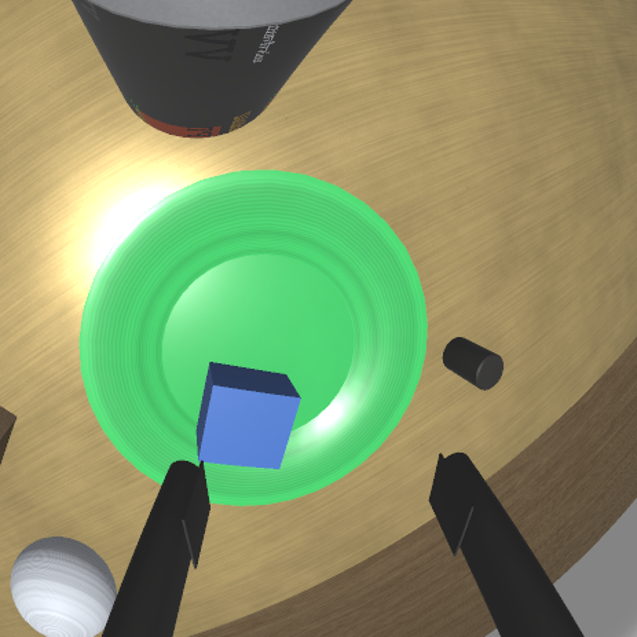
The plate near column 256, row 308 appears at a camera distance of 173 mm.
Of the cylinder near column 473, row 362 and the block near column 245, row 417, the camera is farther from the cylinder.
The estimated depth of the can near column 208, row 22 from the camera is 51 mm.
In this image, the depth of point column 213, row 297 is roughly 165 mm.
